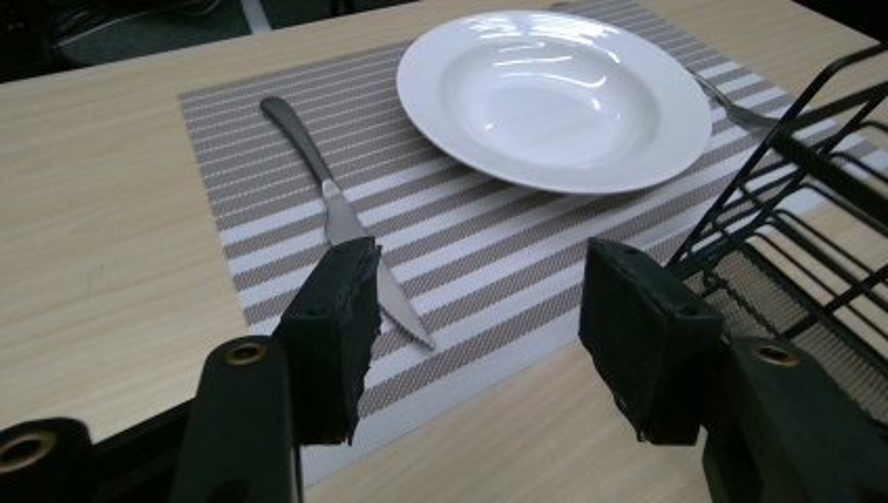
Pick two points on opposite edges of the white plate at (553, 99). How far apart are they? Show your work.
Physical size ~ 20.4 cm
Edges: (398, 70), (708, 132)
Apparent size = sqrt((708 - 398)**2 + (132 - 70)**2) = 316 px
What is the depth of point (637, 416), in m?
0.078
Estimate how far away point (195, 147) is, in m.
0.301
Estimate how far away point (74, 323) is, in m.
0.220
